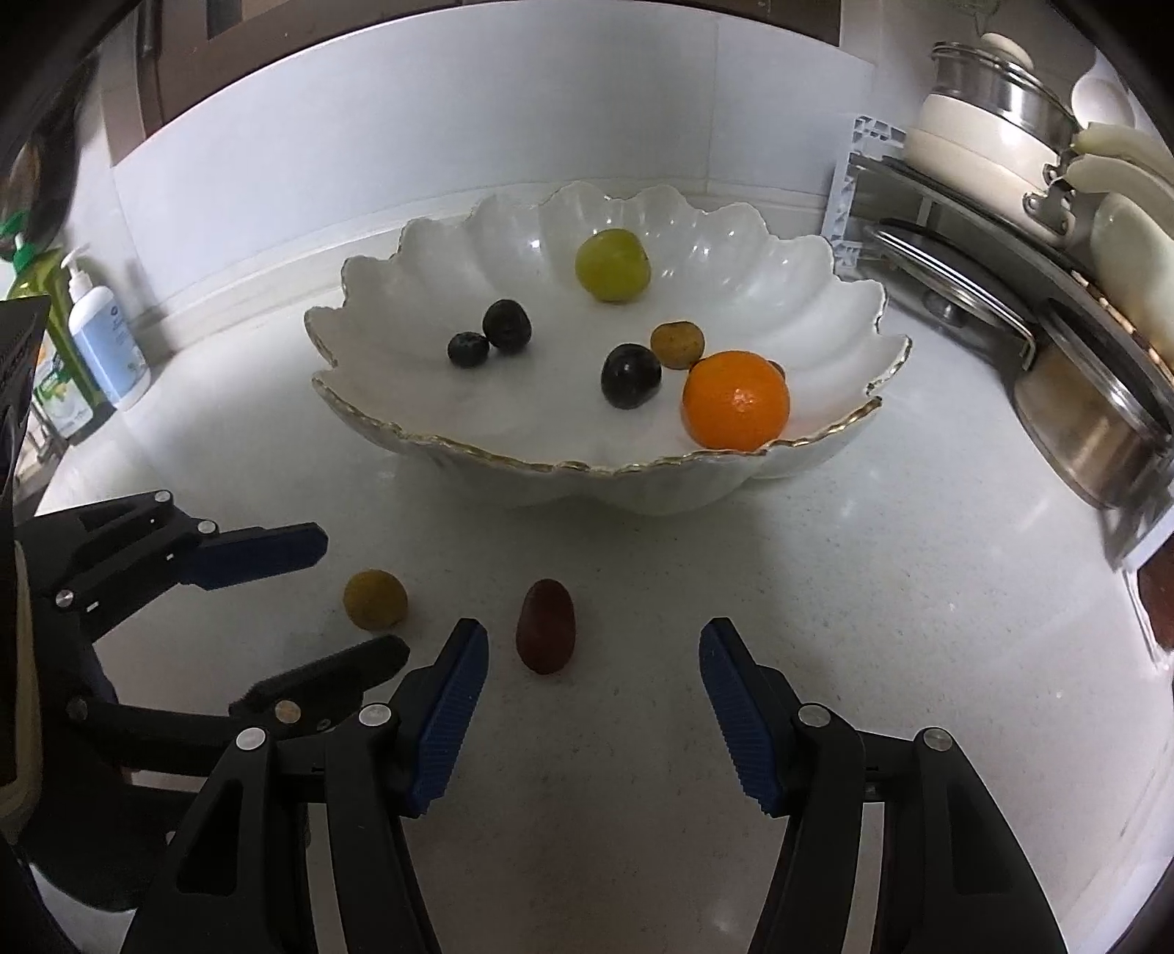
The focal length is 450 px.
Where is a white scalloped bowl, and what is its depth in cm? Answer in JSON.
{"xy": [822, 293], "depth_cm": 21.4}
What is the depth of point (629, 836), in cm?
10.8
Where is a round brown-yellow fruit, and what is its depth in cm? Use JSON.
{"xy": [374, 598], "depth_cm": 13.9}
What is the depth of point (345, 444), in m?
0.209
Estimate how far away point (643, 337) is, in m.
0.244
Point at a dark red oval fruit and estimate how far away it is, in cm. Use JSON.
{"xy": [546, 635], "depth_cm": 13.6}
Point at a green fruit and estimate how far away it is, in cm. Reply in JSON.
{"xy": [613, 264], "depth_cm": 23.4}
